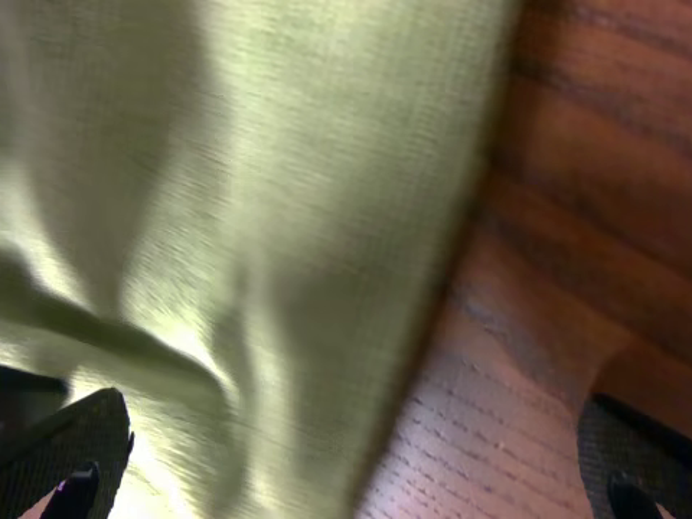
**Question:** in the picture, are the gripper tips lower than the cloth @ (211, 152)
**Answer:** Yep.

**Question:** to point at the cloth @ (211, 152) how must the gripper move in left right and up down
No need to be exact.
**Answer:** 3 cm left and 5 cm up to line up with the cloth.

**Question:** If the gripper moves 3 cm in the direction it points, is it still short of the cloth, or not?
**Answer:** yep

